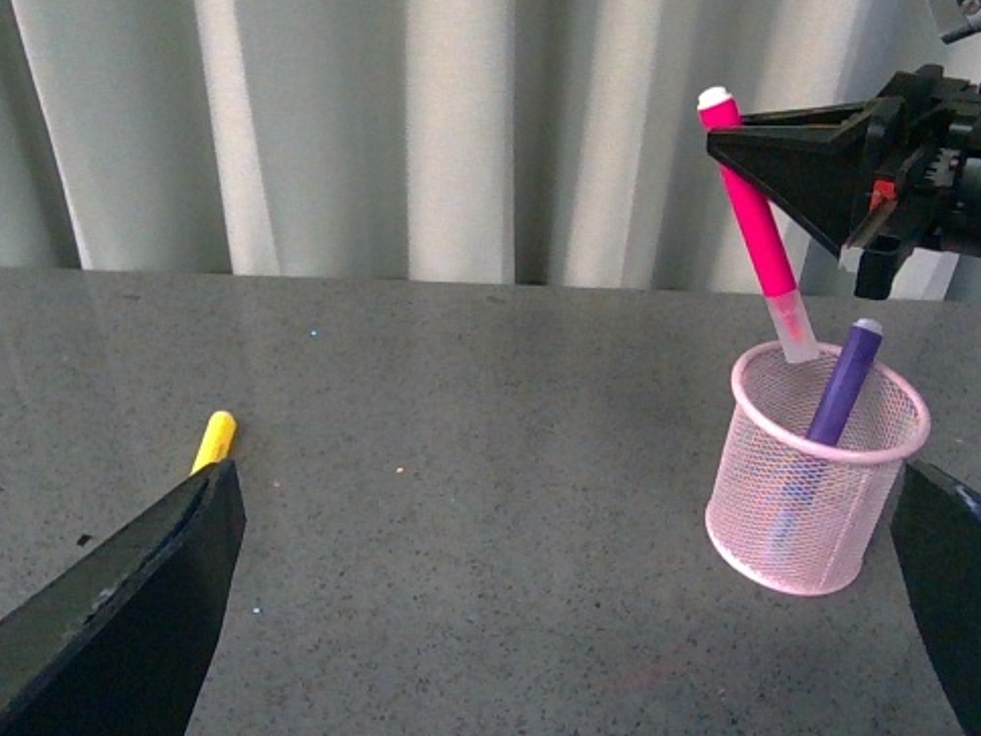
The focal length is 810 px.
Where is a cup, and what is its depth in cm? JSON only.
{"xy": [795, 505], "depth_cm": 37.3}
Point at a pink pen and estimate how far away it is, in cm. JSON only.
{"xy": [718, 110], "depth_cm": 30.1}
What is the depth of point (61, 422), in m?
0.50
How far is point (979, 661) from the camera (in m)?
0.09
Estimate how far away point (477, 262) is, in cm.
65.8
